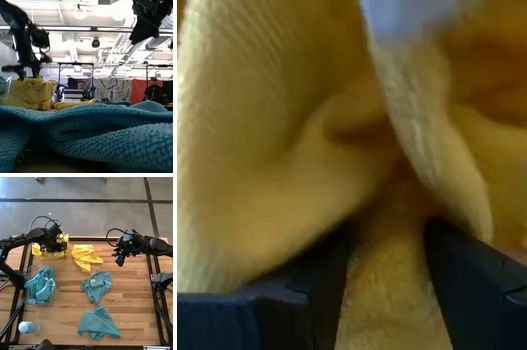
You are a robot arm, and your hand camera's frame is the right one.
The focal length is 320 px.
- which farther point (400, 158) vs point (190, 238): point (400, 158)
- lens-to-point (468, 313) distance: 7.2 cm
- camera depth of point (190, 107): 7.0 cm
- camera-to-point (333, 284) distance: 7.7 cm
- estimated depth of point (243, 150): 7.6 cm
